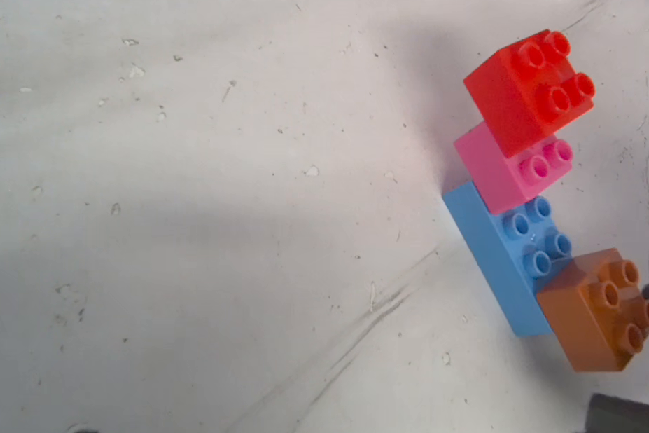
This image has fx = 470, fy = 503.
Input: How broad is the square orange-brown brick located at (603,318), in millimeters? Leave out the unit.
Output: 35
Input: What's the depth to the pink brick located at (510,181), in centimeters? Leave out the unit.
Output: 17.0
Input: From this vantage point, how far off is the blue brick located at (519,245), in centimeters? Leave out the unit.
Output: 18.6
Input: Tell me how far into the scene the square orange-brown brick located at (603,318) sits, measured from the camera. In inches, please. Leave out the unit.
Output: 6.5
